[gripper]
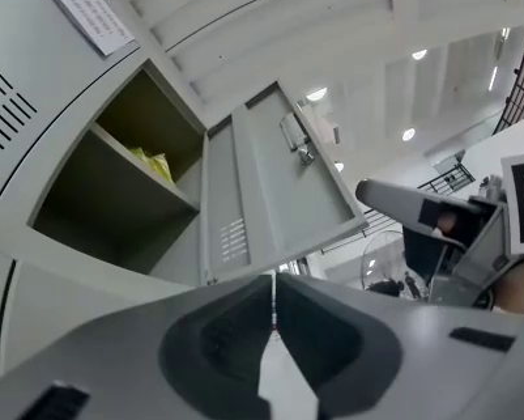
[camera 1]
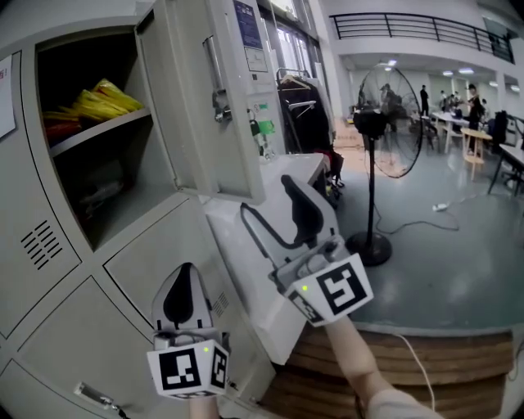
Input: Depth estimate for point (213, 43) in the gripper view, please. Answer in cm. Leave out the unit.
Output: 107.1
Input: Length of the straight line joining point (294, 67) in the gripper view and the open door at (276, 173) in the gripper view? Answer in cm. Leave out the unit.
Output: 147.7
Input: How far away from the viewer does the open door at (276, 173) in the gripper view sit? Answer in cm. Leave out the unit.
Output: 30.4
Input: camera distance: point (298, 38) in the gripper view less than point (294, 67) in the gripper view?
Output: Yes.
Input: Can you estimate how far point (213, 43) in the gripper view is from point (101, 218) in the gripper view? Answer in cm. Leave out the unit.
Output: 136.7
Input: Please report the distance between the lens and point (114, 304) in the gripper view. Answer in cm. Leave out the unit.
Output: 15.6
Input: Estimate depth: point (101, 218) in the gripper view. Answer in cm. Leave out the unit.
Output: 36.6
